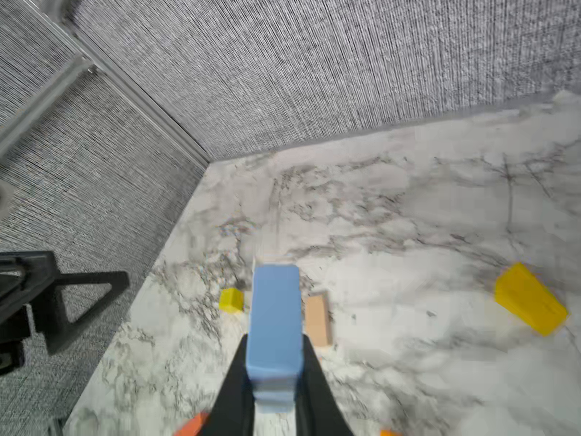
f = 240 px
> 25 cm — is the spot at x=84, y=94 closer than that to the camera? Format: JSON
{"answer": false}
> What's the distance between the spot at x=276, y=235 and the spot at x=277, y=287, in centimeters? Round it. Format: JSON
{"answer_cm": 39}
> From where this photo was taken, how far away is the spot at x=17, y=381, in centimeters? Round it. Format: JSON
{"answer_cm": 51}
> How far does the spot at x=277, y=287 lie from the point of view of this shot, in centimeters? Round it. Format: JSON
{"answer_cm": 8}
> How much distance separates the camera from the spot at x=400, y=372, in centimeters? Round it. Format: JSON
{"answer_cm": 27}
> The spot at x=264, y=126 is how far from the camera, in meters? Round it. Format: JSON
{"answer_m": 0.61}
